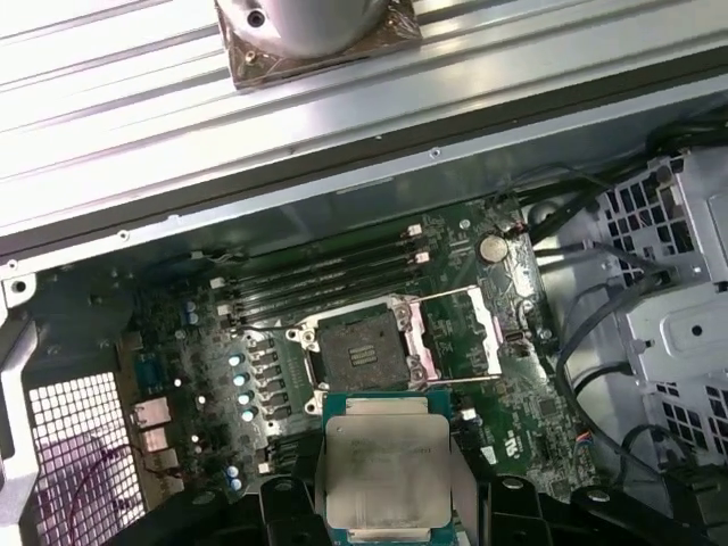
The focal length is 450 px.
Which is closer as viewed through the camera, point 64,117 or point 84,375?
point 84,375

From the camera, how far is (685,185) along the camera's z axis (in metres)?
0.258

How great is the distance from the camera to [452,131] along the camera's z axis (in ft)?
0.630

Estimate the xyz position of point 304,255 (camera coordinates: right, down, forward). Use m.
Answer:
(-0.043, -0.017, 0.338)

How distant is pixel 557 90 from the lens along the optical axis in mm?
192

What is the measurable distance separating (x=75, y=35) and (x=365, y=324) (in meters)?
0.346

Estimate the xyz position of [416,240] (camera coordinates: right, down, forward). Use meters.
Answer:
(0.040, -0.027, 0.323)

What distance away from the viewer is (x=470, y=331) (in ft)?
1.094

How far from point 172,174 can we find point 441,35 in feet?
0.825

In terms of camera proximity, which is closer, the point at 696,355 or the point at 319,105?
the point at 696,355

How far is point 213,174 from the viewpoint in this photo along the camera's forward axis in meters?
0.373

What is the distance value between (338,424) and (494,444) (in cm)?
21.4

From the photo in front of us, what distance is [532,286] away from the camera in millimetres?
335

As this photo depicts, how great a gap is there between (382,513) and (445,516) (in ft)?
0.070

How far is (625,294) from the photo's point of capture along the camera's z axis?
0.265 m

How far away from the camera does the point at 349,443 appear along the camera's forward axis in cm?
15.5

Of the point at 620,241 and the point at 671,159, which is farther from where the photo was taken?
the point at 620,241

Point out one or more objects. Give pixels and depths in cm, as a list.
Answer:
- cpu cover [461,334]: 33.3 cm
